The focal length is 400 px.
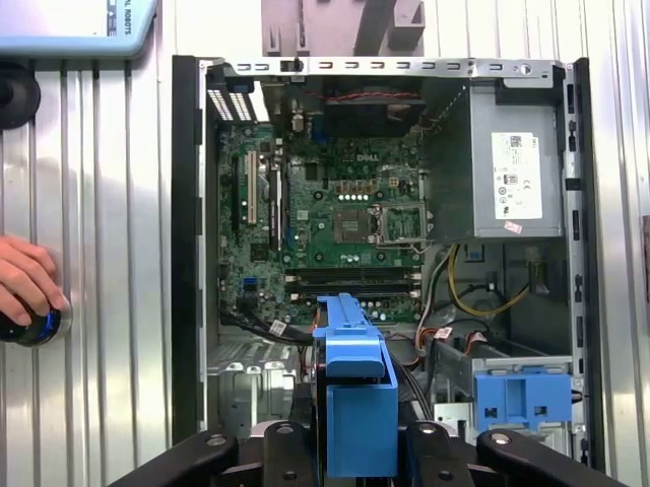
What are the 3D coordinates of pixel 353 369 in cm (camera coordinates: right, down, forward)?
(0.9, 3.6, 11.9)

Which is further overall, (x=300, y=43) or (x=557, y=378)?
(x=300, y=43)

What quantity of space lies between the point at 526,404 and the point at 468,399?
0.046 meters

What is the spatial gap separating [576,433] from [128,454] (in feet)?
1.600

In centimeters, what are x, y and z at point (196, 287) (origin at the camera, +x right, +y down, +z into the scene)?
(-10.3, 3.3, 33.0)

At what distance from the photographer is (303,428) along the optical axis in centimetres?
11.5

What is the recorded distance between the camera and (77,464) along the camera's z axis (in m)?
0.486

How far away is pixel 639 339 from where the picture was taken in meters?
0.519

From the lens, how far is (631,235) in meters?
0.524

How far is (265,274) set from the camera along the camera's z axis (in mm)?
482

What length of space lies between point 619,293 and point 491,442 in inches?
21.07

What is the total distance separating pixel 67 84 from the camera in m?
0.505

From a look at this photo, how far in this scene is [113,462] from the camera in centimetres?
48.8

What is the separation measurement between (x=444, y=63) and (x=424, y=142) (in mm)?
159

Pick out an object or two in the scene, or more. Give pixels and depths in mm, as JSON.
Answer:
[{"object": "caddy", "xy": [355, 397], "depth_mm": 118}]

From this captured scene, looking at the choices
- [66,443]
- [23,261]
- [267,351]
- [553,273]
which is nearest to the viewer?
[553,273]

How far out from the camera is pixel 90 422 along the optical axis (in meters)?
0.488

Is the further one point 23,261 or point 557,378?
point 23,261
